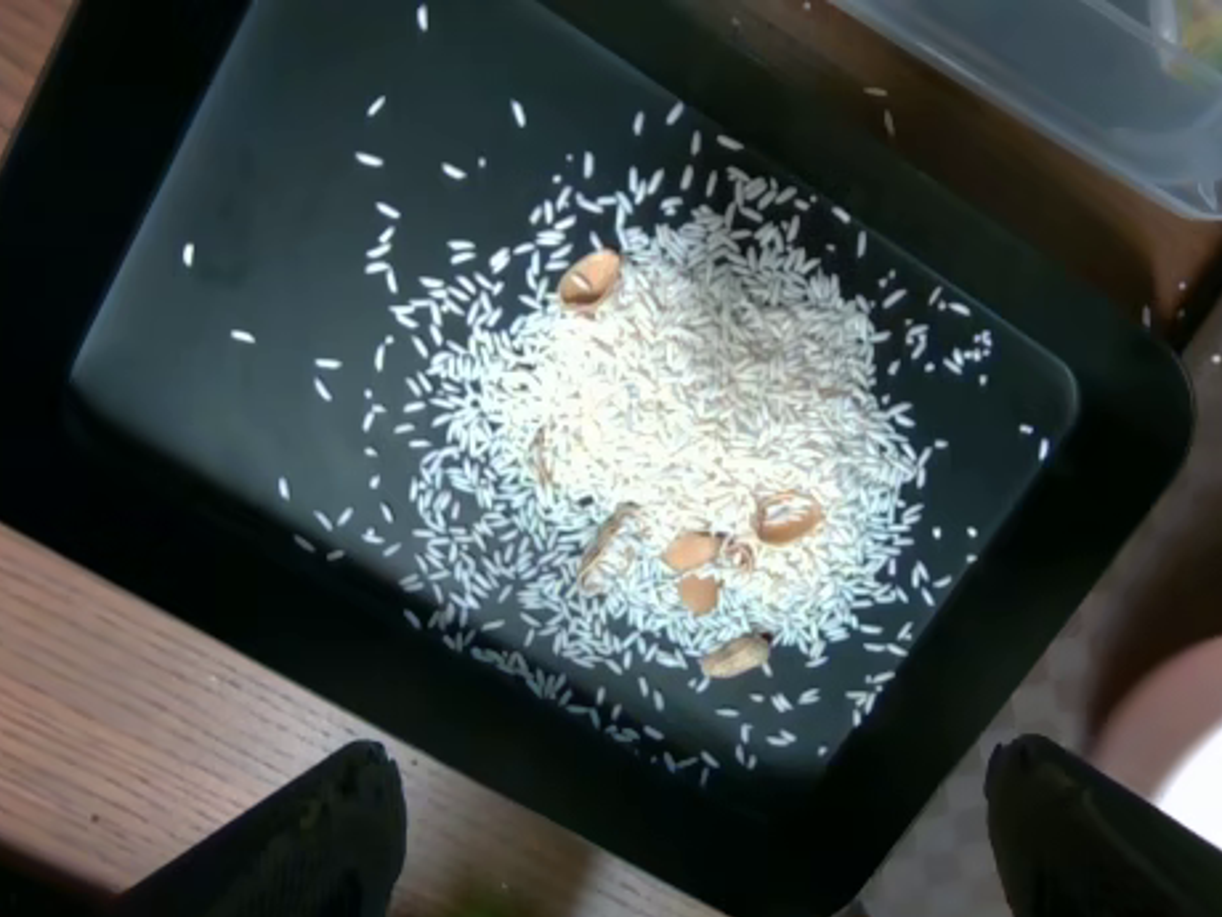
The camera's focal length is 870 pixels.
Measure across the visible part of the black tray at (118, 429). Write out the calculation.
True size ≈ 27.1 cm
Edge pixels: (36, 95), (1044, 644)
Apparent size = √((1044 − 36)² + (644 − 95)²) = 1148 px
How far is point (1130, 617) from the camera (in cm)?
26.0
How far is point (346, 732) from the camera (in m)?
0.265
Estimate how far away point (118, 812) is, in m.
0.269
